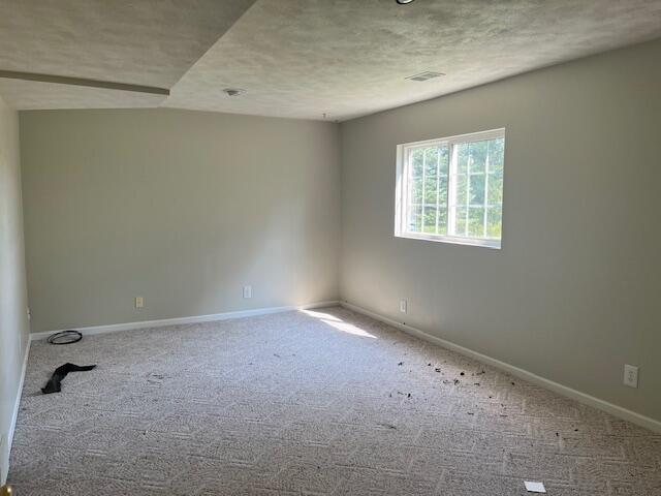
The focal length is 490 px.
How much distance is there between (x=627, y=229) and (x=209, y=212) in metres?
3.92

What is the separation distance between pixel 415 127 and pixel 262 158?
5.94 feet

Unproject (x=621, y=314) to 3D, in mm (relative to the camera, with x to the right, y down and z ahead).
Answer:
(1809, 415, 3021)

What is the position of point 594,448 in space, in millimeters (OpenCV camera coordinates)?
(1456, 1109, 2680)

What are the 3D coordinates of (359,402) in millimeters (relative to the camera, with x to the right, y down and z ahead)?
(200, 1050, 3301)

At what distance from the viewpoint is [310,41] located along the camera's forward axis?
2.68 m

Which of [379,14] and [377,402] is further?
[377,402]

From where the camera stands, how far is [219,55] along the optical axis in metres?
2.96

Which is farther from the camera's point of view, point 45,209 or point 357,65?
point 45,209

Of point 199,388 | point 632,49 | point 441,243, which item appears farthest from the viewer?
point 441,243

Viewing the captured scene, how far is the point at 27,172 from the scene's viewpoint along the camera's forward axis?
447 cm

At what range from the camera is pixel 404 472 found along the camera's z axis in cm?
247

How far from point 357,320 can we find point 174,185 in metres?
2.46

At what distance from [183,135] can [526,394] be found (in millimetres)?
4019

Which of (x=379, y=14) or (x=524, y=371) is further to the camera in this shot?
(x=524, y=371)

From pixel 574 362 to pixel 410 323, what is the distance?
181 cm

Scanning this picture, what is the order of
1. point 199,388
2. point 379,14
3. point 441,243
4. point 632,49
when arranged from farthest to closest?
point 441,243 > point 199,388 > point 632,49 > point 379,14

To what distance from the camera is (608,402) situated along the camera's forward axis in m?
3.11

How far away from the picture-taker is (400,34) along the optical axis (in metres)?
2.59

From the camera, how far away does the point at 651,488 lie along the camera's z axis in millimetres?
2328

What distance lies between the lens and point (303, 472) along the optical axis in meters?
2.47

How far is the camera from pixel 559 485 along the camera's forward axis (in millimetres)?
2354

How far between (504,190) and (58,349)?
406 centimetres
